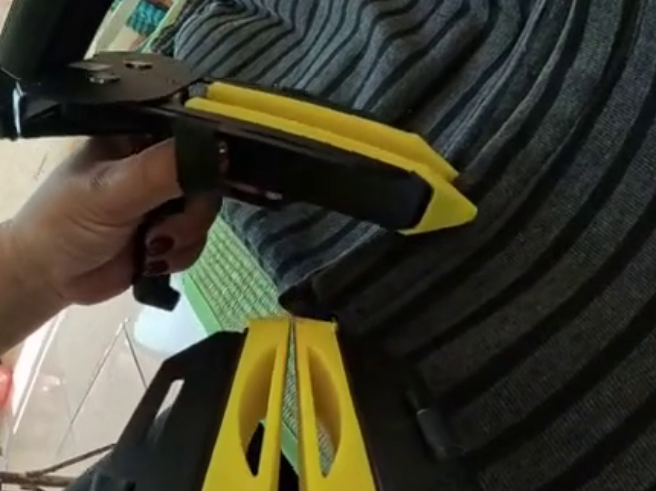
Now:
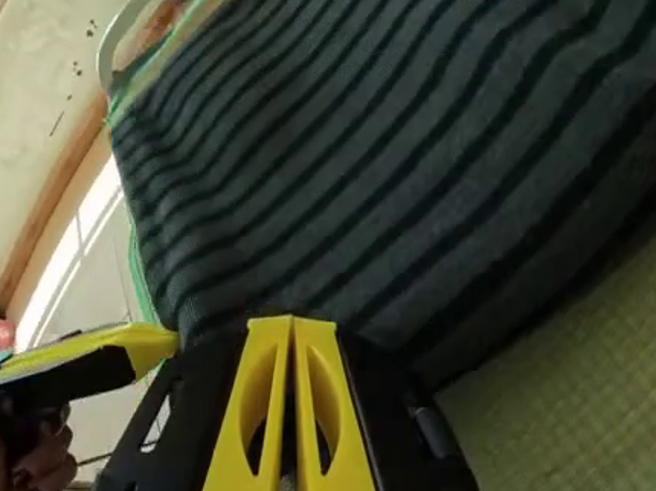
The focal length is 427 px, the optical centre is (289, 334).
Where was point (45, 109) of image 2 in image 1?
[29, 153]
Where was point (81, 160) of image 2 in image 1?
hidden
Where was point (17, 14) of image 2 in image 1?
out of view
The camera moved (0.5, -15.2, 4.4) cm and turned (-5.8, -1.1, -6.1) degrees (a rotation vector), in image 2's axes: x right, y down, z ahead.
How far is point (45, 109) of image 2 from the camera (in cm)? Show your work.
Same point in image 1: (29, 153)
Lens distortion: too large to triangulate
Depth: about 176.0 cm
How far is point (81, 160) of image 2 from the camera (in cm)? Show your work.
Same point in image 1: hidden, so can't triangulate
Depth: about 203.2 cm
